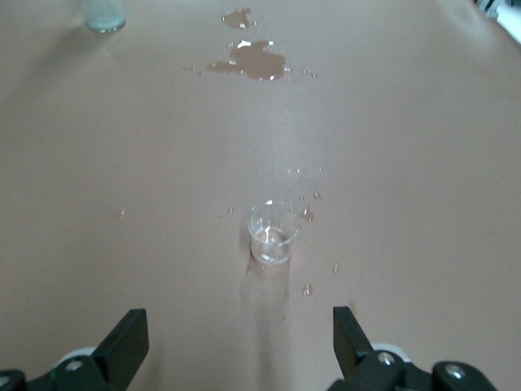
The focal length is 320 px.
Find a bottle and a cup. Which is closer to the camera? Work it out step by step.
Bottle: pixel (103, 14), depth: about 57.8 cm
Cup: pixel (273, 227), depth: about 36.9 cm
Compare the depths: 36.9 < 57.8
Closer: cup
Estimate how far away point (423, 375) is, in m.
0.10
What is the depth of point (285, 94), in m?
0.50
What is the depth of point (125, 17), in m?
0.63
